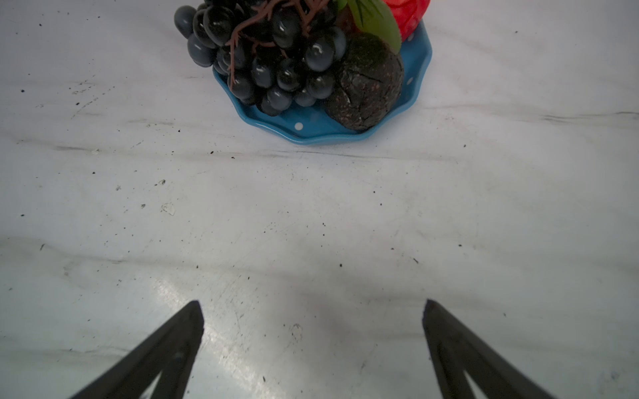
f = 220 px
(1) Is the round dark brown-purple fruit at x=369, y=73 narrower than 2 cm or not? (yes/no)
Solution: No.
(2) How should the round dark brown-purple fruit at x=369, y=73 be displaced, using the camera's left/right, up/down and forward/back directions, so that it sits where the blue fruit bowl at x=305, y=125 is?
Solution: Left by 4.3 cm / down by 1.7 cm / forward by 5.1 cm.
